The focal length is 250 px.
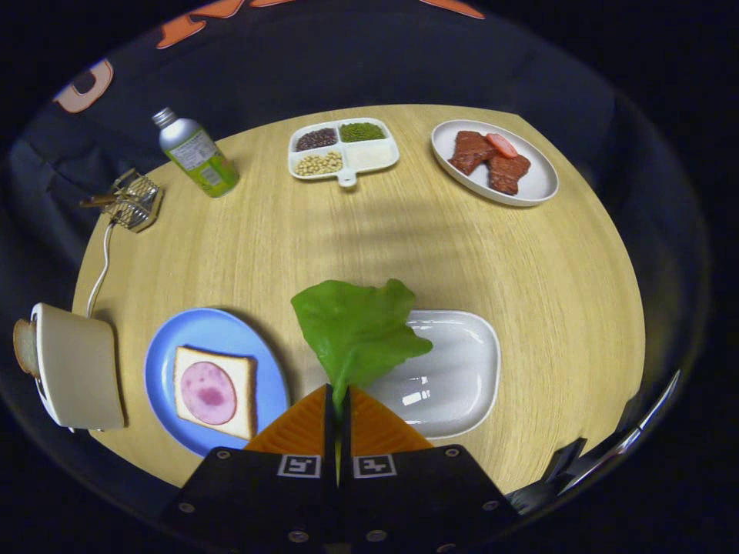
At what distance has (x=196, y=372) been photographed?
0.212m

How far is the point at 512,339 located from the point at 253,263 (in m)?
0.319

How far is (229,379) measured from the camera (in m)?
0.211

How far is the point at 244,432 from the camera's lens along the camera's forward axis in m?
0.193

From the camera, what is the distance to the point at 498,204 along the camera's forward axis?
292 mm

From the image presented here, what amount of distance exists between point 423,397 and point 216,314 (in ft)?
0.780

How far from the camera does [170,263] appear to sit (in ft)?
0.987

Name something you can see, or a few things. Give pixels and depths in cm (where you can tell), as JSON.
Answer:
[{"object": "round wooden table", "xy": [379, 239], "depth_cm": 28.7}, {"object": "green lettuce leaf", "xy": [356, 328]}, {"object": "blue plate", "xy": [206, 339], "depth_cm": 24.1}, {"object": "white oblong tray", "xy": [456, 378], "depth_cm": 22.1}, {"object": "cream toaster", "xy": [79, 367]}, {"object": "green-labelled bottle", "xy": [195, 154], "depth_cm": 23.9}]

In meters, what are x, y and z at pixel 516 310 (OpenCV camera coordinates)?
(0.166, 0.040, 0.248)

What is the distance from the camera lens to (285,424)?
8.9 centimetres

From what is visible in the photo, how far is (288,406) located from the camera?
19.4 centimetres

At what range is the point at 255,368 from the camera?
227 millimetres

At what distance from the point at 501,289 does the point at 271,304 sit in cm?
26.1

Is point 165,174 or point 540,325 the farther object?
point 165,174

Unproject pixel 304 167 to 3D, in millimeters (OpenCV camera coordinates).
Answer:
(-88, -182, 323)

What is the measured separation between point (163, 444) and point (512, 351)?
19.46 inches

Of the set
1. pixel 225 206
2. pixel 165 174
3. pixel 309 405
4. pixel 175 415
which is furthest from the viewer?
pixel 165 174

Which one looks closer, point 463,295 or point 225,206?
point 463,295
